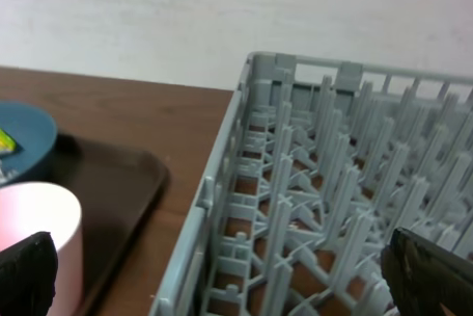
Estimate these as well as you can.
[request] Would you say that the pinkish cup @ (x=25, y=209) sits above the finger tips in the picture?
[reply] Yes.
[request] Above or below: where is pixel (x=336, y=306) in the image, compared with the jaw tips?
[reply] Below.
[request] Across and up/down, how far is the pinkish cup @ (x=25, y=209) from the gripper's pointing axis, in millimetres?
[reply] 132 millimetres left and 71 millimetres down.
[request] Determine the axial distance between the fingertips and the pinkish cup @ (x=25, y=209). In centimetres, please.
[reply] 12 centimetres.
